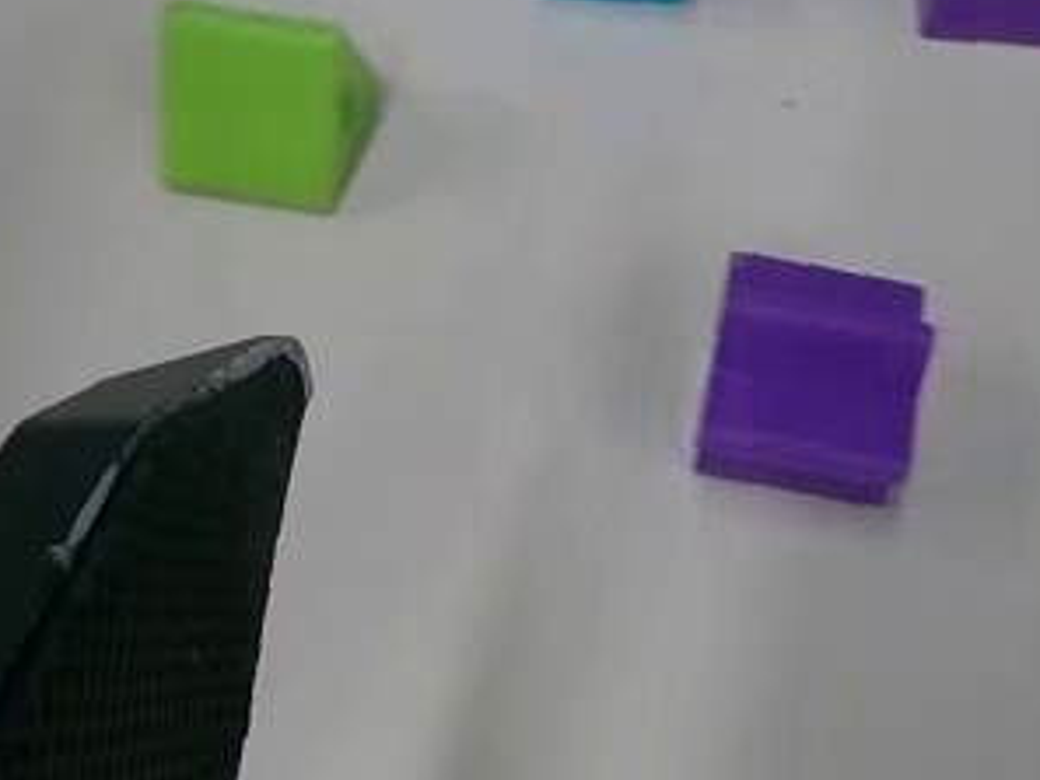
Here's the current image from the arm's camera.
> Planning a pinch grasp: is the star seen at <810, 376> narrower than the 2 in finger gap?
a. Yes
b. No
a
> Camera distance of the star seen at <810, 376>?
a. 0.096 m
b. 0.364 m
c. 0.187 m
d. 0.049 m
c
